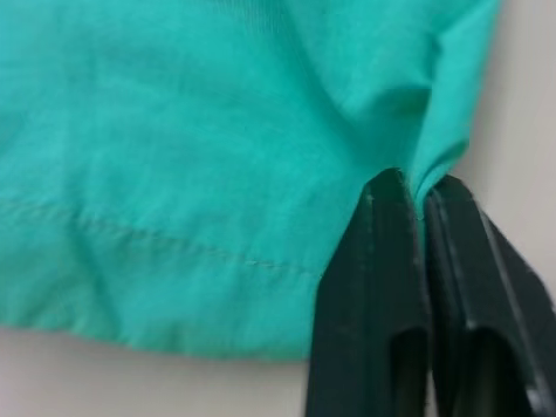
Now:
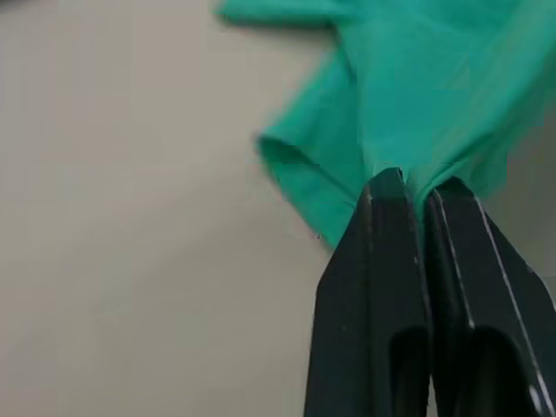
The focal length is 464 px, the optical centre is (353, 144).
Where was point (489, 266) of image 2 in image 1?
on the gripper
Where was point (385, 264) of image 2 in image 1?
on the gripper
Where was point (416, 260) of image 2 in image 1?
on the gripper
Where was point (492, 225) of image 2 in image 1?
on the gripper
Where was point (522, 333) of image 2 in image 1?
on the gripper
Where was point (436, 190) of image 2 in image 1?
on the gripper
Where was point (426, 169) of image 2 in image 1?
moved
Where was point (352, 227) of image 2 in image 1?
on the gripper
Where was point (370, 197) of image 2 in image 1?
on the gripper
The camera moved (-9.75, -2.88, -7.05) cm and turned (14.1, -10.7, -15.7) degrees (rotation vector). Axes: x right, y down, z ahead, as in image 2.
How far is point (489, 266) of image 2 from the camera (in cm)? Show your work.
Match in image 1: it moves with the camera, so can't triangulate
Estimated depth ≈ 6.4 cm
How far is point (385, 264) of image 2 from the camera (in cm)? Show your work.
Match in image 1: it moves with the camera, so can't triangulate
Estimated depth ≈ 6.4 cm
